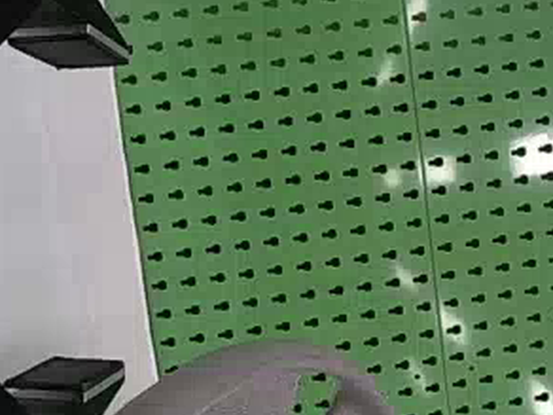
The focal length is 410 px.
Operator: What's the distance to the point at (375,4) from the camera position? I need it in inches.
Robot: Maybe 26.8 in.
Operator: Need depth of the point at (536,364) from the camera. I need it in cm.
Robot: Somewhere near 68.2 cm.
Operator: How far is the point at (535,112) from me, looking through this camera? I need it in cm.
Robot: Depth: 66.9 cm.
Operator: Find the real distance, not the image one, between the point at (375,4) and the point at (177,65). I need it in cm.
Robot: Best guess: 35.1 cm.
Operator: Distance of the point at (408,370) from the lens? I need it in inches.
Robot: Depth: 27.4 in.
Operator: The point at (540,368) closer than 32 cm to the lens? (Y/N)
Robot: N
